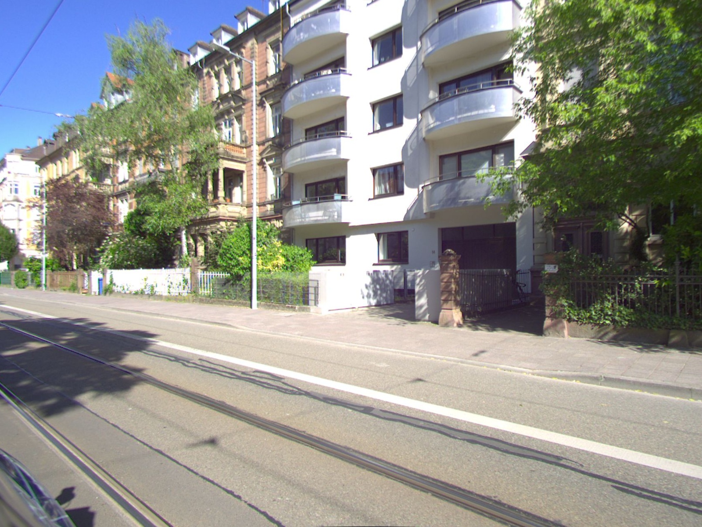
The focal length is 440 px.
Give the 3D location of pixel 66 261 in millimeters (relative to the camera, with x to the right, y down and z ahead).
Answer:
(-22327, -175, 35494)

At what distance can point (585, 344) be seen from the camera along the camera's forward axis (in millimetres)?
7864

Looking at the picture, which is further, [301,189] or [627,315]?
[301,189]

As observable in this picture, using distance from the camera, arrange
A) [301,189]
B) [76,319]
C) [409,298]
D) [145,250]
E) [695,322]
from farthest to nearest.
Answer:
[145,250] → [301,189] → [409,298] → [76,319] → [695,322]

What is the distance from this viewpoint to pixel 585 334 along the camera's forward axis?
836cm

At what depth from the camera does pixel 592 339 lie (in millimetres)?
8137

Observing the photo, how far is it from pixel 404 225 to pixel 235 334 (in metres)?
9.81

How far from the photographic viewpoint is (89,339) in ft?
32.8

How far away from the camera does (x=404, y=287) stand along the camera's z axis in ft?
55.0

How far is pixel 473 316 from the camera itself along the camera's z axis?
11550 millimetres

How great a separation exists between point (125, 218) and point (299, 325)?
27.4 meters

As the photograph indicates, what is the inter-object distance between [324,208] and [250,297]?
19.5 feet

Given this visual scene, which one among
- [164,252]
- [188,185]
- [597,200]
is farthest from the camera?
[164,252]

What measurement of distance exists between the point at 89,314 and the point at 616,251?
18.2m

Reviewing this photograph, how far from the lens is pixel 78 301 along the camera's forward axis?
79.8ft

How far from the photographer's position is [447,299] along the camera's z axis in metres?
10.3

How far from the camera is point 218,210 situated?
25479 millimetres

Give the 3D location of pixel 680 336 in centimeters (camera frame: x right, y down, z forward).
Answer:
(562, 121, 722)

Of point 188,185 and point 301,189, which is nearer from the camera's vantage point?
point 301,189

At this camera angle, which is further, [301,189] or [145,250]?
[145,250]

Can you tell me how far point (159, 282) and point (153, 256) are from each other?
1098 cm

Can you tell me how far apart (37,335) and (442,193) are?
1260 centimetres

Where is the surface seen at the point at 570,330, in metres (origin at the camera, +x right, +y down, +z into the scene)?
(4.36, 1.29, 8.51)
